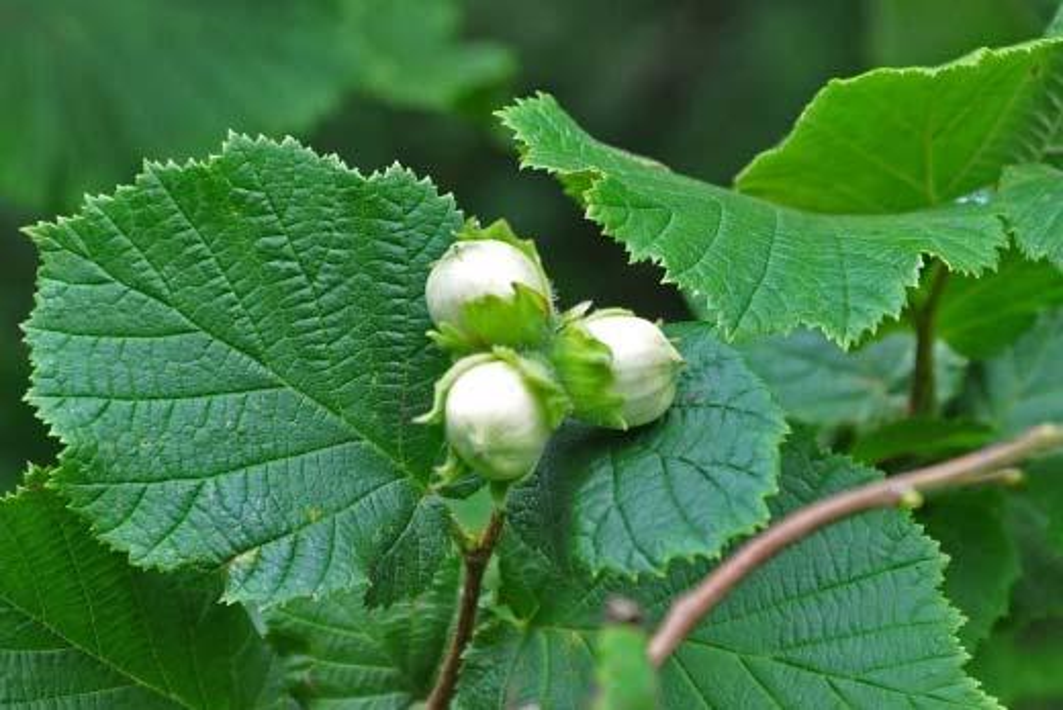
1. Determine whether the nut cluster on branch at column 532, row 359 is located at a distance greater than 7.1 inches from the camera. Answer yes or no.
Yes.
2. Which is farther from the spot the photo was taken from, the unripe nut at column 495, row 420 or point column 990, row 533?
point column 990, row 533
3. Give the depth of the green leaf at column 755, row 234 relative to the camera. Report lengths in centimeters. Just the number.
41.1
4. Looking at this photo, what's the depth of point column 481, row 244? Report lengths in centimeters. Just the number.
37.6
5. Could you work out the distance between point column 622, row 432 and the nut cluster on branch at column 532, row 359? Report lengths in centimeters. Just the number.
2.1
